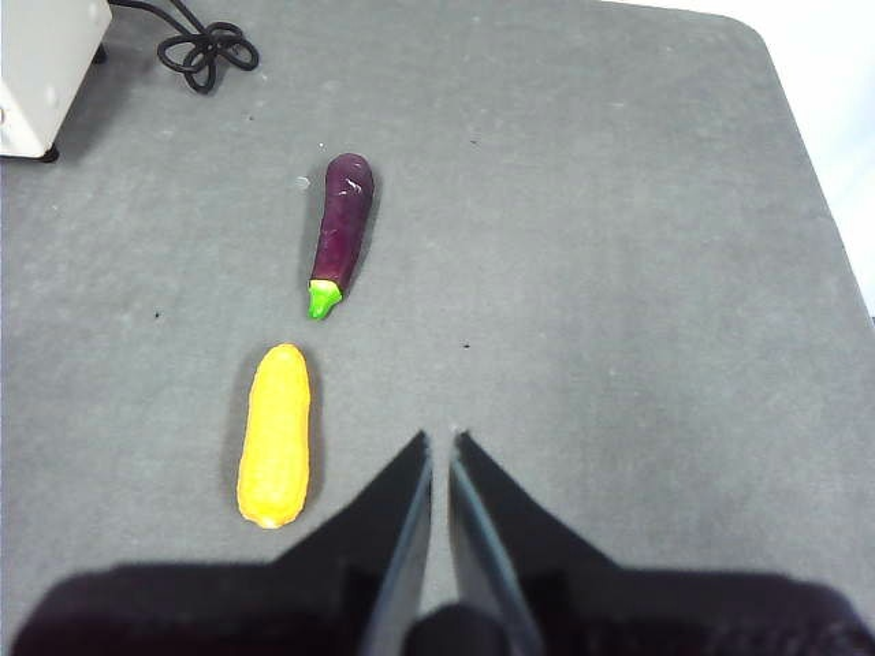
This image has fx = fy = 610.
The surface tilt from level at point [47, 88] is 90 degrees.
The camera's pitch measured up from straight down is 31 degrees.
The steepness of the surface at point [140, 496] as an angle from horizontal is 0 degrees.
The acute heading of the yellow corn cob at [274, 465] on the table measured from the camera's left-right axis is 88 degrees.
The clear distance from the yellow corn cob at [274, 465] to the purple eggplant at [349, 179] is 0.045 meters.
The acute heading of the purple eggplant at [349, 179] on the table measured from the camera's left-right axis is 88 degrees.
